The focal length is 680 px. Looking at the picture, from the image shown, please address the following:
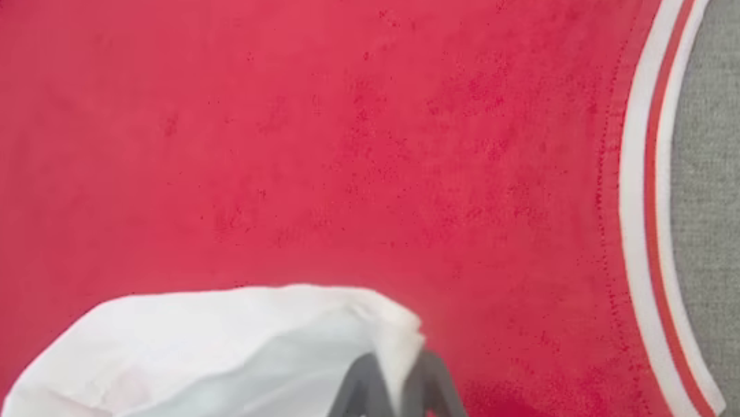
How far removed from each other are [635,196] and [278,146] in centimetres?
12.8

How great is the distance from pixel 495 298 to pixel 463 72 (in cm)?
8.3

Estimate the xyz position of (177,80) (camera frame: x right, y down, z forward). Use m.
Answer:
(-0.075, -0.049, 0.289)

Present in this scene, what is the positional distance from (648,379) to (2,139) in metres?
0.279

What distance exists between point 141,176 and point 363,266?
102 millimetres

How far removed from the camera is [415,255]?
0.741 feet

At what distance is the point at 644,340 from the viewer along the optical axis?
189mm

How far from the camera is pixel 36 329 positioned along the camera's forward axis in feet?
0.874

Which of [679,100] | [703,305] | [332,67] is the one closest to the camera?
[703,305]

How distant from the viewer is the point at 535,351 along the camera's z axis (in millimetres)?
197

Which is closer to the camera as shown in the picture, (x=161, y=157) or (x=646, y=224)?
(x=646, y=224)

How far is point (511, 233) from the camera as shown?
0.710ft

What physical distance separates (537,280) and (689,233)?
0.158 feet

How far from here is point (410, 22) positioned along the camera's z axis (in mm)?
260

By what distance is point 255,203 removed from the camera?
25.5cm

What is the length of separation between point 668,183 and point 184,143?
0.581 ft

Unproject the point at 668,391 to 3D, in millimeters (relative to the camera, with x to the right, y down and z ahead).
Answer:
(86, 51, 182)

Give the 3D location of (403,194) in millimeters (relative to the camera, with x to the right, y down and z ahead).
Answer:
(12, -5, 236)

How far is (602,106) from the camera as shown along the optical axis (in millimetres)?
222

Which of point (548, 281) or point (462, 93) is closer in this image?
point (548, 281)

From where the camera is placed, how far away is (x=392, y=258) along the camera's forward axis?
0.229m

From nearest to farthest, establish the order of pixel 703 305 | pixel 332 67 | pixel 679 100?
pixel 703 305
pixel 679 100
pixel 332 67

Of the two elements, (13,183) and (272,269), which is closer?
(272,269)
